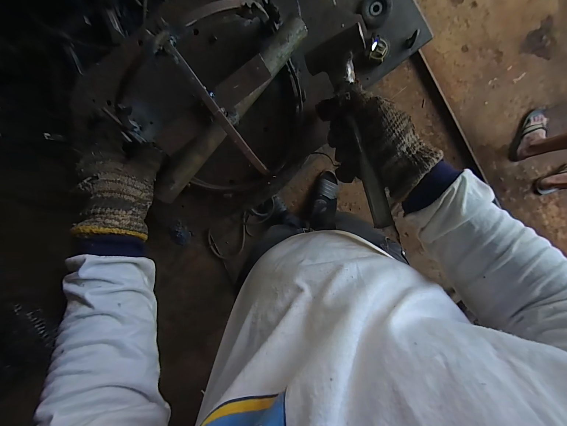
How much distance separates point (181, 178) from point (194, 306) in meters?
1.311

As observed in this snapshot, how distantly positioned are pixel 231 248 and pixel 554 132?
174.6 cm

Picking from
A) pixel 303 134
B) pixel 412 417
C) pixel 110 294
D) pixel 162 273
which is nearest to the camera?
pixel 412 417

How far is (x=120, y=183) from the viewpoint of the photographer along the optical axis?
29.8 centimetres

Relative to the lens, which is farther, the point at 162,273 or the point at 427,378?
the point at 162,273

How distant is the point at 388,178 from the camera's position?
0.977 feet

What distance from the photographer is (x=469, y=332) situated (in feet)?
0.606

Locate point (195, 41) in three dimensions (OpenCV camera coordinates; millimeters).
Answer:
(-127, -247, 355)

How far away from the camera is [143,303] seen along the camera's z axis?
0.967 ft

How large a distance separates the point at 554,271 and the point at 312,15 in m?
0.419

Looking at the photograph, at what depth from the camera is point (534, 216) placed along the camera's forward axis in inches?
50.52

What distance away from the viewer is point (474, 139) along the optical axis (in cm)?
120.0

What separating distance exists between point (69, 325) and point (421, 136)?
4.607ft

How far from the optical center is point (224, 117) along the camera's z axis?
0.900 ft

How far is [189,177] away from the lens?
0.347 metres

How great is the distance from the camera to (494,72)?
3.863 ft

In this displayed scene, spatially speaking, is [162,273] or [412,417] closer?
[412,417]

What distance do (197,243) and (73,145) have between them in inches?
39.27

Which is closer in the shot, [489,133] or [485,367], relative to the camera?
[485,367]

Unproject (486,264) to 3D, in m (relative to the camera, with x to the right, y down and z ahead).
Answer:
(0.211, 0.054, 0.256)

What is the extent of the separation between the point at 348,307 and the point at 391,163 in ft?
0.570

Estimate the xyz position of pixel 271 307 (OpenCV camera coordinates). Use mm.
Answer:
(-12, 94, 245)

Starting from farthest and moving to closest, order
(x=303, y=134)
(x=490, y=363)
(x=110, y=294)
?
(x=303, y=134) > (x=110, y=294) > (x=490, y=363)
